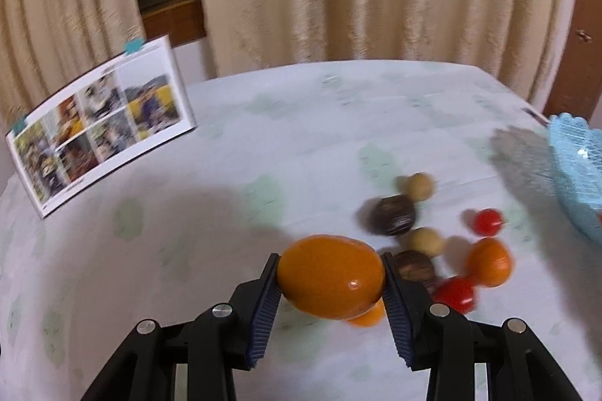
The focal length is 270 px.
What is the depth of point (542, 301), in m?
0.16
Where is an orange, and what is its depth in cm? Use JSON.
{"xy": [332, 277], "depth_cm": 9.3}
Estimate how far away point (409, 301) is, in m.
0.08
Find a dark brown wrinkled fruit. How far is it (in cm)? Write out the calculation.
Location: (392, 217)
Edges: (369, 219), (415, 212)
Apparent size = √((415 - 369)² + (219 - 212)²) = 47 px
Physical size ≈ 3.7 cm
Depth = focal length · physical size / apparent size = 270 · 3.7 / 47 = 21.3 cm
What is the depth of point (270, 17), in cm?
51.2
